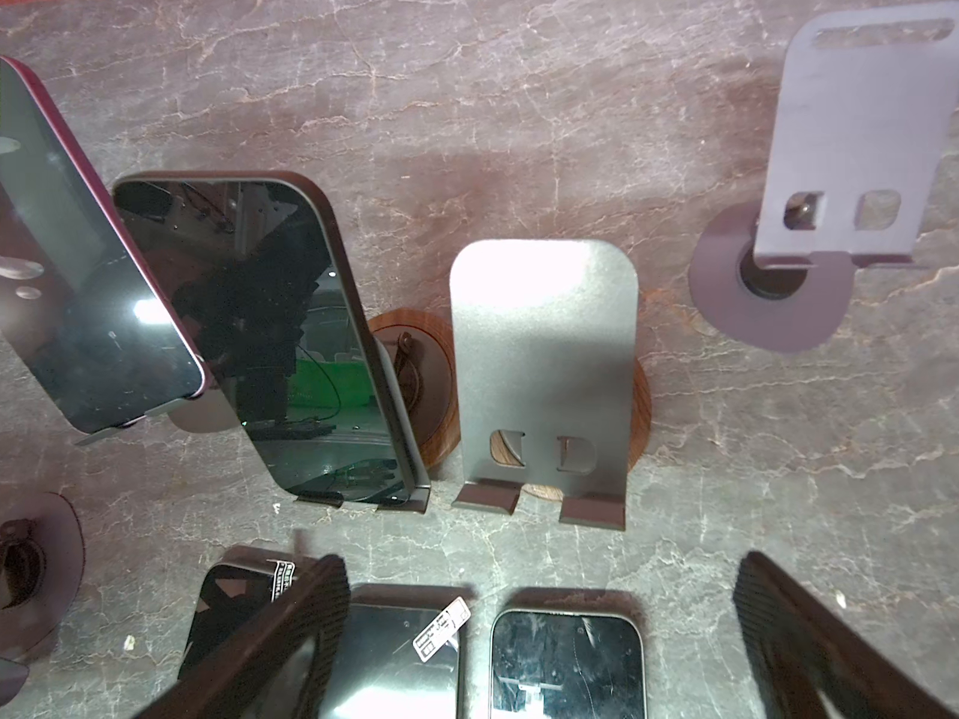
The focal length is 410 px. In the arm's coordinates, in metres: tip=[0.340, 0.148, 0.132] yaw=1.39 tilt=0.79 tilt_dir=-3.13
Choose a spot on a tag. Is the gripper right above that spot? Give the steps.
Tag: pixel (445, 625)
Where the gripper would land: (575, 529)
Error right in the image ≈ -0.063 m
Error up in the image ≈ -0.040 m
Image right, in the arm's axes = (cos(yaw), sin(yaw)) = (cos(1.39), sin(1.39)) = (0.180, 0.984)
Image up, in the arm's axes = (-sin(yaw), cos(yaw)) = (-0.984, 0.180)
Move = error right × image right + error up × image up = -0.063 × (0.180, 0.984) + (-0.040) × (-0.984, 0.180) = (0.028, -0.069) m
Target = tip + move = (0.340, 0.148) + (0.028, -0.069) = (0.368, 0.079) m
Distance to move = √(0.028² + (-0.069)²) = 0.074 m
Lined up (within 0.02 m)? 0.074 ≥ 0.02, so no
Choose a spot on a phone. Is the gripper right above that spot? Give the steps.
Phone: pixel (237, 238)
Where the gripper would land: (575, 529)
Error right in the image ≈ -0.094 m
Error up in the image ≈ 0.091 m
Image right, in the arm's axes = (cos(yaw), sin(yaw)) = (cos(1.39), sin(1.39)) = (0.180, 0.984)
Image up, in the arm's axes = (-sin(yaw), cos(yaw)) = (-0.984, 0.180)
Move = error right × image right + error up × image up = -0.094 × (0.180, 0.984) + 0.091 × (-0.984, 0.180) = (-0.106, -0.076) m
Target = tip + move = (0.340, 0.148) + (-0.106, -0.076) = (0.234, 0.072) m
Distance to move = √((-0.106)² + (-0.076)²) = 0.130 m
Lined up (within 0.02 m)? 0.130 ≥ 0.02, so no
